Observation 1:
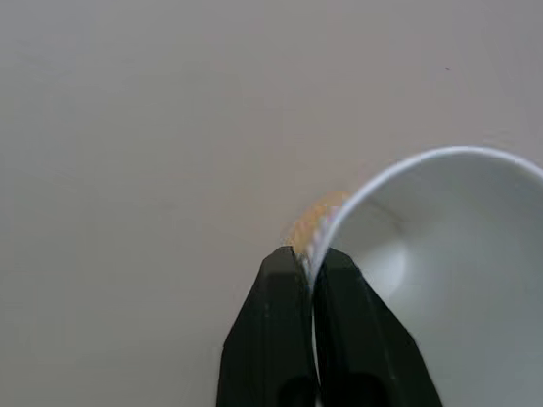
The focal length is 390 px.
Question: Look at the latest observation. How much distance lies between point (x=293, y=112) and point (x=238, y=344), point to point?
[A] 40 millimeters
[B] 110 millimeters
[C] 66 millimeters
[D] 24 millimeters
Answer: B

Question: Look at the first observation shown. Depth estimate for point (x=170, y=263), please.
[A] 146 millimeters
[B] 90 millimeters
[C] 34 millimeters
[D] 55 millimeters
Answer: A

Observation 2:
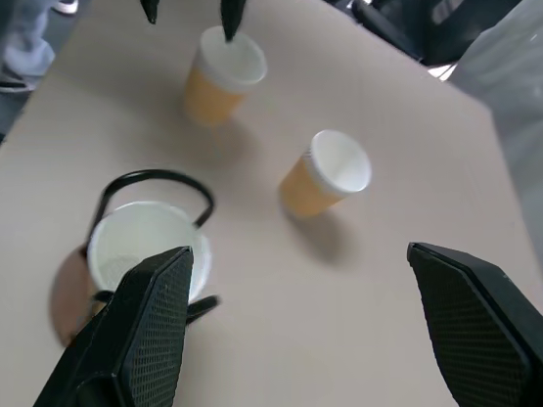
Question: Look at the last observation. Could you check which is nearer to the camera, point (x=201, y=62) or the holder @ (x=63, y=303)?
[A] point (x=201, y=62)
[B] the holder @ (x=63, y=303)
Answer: B

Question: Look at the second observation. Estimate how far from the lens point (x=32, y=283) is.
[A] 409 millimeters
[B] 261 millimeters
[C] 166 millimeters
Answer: B

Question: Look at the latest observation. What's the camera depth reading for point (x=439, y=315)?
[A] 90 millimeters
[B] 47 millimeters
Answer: A

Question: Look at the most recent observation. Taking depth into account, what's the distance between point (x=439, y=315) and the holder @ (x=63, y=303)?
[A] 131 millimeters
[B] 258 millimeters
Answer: B

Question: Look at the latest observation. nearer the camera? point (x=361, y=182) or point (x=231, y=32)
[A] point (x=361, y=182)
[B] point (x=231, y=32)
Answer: B

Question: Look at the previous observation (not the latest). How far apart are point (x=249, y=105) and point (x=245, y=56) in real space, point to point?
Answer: 18 millimeters

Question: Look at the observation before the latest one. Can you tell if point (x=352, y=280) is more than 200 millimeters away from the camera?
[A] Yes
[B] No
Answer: B

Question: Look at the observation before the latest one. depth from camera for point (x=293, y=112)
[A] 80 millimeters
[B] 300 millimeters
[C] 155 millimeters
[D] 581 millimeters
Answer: C

